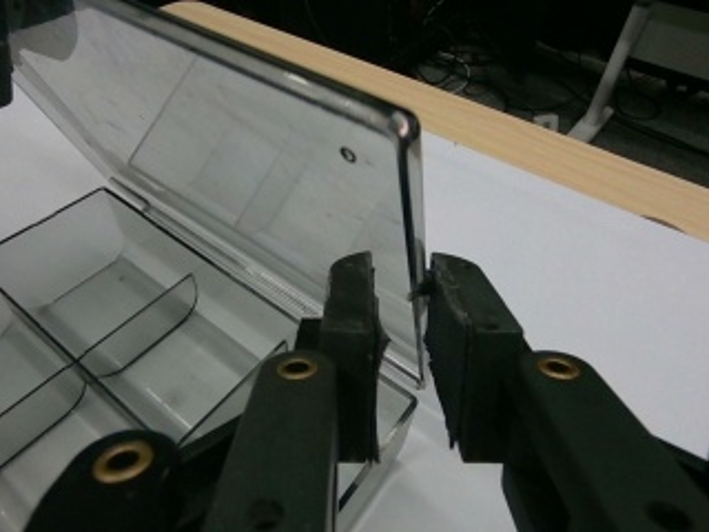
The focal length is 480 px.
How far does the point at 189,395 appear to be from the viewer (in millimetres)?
210

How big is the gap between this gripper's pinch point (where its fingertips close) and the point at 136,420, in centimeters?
13.9

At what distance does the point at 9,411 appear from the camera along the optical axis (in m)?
0.178

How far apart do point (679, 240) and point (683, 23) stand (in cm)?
133.9

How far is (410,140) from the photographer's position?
0.235 ft

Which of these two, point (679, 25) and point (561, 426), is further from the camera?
point (679, 25)

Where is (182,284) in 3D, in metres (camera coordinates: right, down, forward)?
(-0.079, 0.009, 0.221)

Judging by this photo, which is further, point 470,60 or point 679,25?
point 470,60

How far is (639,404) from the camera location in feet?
0.701

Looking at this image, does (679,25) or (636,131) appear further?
(636,131)

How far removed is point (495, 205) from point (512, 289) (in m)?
0.069

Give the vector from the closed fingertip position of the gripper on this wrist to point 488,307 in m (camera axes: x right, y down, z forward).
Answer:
(0.012, 0.001, -0.032)

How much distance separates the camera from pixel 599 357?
0.751 ft

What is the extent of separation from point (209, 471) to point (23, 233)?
196mm

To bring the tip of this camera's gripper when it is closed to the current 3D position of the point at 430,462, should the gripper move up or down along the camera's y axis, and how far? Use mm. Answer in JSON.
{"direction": "down", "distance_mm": 73}

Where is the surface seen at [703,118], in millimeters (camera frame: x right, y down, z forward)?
(1187, -502, 1610)

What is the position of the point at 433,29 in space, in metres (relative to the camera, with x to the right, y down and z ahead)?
(0.291, -0.873, 1.769)

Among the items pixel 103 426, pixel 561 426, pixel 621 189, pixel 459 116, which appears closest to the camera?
pixel 561 426

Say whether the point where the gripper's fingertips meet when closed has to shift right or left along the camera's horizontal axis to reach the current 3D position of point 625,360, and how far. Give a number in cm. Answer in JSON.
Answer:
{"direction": "right", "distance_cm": 12.0}

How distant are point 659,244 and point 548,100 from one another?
153.6 centimetres

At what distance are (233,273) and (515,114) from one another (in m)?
1.569

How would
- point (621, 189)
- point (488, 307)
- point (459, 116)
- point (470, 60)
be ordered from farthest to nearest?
point (470, 60)
point (459, 116)
point (621, 189)
point (488, 307)

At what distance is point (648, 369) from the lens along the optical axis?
0.226 meters

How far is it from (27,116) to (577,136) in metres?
1.489

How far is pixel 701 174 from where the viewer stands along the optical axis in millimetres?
1407

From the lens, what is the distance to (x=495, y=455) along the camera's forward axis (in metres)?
0.079

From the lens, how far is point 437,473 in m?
0.192
